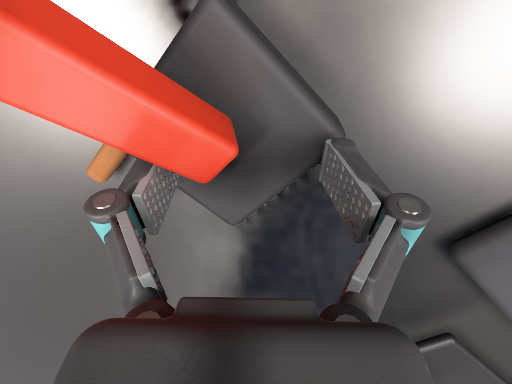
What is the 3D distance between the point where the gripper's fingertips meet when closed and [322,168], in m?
0.034

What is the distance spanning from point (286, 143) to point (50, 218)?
20.1 cm

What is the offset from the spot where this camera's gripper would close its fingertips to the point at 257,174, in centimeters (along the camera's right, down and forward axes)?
(0.1, 0.6, 1.2)

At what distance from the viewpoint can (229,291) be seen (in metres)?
0.260

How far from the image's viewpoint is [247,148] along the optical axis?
13.8 cm

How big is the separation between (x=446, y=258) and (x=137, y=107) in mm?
243

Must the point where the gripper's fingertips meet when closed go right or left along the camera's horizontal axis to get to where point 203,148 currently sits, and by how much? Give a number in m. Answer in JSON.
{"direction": "left", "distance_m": 0.020}

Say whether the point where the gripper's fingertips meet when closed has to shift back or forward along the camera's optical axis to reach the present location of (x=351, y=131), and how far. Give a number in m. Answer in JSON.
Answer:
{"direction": "forward", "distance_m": 0.023}

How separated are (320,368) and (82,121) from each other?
0.307 feet

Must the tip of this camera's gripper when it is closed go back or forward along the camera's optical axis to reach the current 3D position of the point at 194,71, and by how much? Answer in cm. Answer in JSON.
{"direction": "back", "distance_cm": 1.8}

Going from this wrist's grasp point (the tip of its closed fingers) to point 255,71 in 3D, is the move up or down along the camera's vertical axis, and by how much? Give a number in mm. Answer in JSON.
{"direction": "up", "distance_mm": 36}

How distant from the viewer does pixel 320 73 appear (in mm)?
141

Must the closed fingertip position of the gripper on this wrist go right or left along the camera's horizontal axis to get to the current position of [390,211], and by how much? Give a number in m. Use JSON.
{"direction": "right", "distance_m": 0.047}

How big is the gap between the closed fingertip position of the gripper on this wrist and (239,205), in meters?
0.035

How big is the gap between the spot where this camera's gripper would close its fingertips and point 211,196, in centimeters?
3.8

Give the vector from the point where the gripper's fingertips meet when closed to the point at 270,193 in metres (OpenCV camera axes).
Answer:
(0.009, 0.016, 0.019)

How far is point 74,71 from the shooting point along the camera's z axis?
7.5cm

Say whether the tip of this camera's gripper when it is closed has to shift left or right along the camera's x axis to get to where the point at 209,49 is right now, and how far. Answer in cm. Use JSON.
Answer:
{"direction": "left", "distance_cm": 1.9}

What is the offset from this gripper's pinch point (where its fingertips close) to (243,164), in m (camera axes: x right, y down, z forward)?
(-0.006, 0.001, 0.008)

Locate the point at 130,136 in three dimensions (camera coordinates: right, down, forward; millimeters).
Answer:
(-44, -19, 95)
